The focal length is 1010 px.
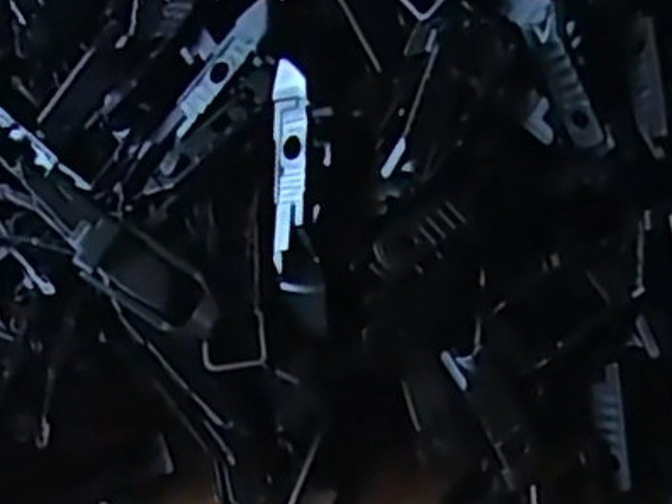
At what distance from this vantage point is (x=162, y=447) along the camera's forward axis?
0.324m

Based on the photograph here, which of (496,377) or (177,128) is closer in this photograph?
(496,377)

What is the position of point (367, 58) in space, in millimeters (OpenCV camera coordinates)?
(10, -62, 324)

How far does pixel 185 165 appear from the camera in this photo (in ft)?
1.036

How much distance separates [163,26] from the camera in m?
0.338

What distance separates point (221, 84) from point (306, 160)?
0.044 metres

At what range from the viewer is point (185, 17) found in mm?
337

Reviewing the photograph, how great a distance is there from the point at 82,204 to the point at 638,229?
17.0cm

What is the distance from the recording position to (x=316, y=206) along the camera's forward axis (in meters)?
0.305

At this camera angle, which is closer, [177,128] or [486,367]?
[486,367]

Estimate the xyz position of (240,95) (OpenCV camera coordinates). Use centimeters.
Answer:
(-3.1, -5.0, 32.2)

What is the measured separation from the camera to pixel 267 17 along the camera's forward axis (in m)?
0.325

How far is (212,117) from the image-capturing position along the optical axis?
1.061 ft

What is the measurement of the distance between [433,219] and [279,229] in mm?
46

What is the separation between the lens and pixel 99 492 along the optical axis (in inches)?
12.29

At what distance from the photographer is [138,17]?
34.7cm

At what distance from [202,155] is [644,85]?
0.134 metres

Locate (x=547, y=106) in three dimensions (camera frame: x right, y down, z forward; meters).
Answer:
(0.064, -0.044, 0.308)

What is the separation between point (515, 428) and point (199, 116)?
139mm
